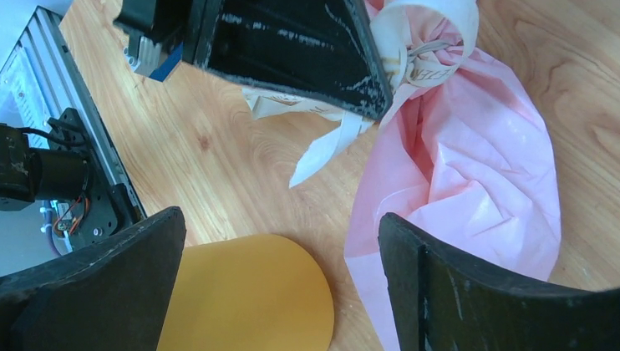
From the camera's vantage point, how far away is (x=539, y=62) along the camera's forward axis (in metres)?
0.238

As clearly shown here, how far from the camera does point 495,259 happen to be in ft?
0.617

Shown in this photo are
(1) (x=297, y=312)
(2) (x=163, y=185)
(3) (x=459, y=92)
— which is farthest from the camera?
(2) (x=163, y=185)

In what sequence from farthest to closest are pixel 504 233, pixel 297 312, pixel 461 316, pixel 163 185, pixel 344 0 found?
1. pixel 163 185
2. pixel 297 312
3. pixel 504 233
4. pixel 344 0
5. pixel 461 316

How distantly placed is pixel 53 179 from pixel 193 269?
314 mm

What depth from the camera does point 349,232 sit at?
7.43 inches

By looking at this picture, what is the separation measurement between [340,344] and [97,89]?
435 millimetres

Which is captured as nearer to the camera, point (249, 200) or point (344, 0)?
point (344, 0)

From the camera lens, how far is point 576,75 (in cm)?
22.9

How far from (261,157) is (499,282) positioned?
0.903ft

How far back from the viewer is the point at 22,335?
0.060 meters

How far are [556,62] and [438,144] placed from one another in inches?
4.28

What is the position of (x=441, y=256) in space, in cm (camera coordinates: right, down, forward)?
(3.4, 2.1, 9.3)

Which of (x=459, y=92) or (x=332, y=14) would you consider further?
(x=459, y=92)

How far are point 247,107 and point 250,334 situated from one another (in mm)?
216

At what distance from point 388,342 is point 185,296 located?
0.344ft

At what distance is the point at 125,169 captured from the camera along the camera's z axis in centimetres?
42.4

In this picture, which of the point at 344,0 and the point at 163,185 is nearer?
the point at 344,0

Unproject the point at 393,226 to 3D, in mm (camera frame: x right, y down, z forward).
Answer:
(29, 18, 127)

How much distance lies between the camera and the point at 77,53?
491 millimetres

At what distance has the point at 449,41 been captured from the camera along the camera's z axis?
23.2 centimetres

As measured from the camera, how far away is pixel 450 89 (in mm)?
214

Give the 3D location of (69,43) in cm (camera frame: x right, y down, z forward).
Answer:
(-35.1, -19.2, 50.2)
